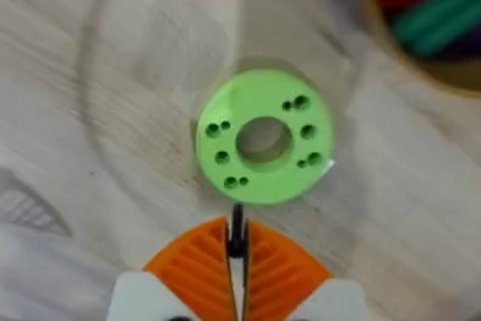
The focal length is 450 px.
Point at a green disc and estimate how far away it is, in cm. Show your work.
Location: (263, 93)
Endpoints: (196, 137), (332, 137)
Apparent size = 332 - 196 = 136 px
Actual size ≈ 8.7 cm
Depth = focal length × actual size / apparent size = 450 × 8.7 / 136 = 28.8 cm
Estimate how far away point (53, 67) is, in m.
0.283
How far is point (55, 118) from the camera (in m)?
0.299
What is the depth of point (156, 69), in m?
0.284
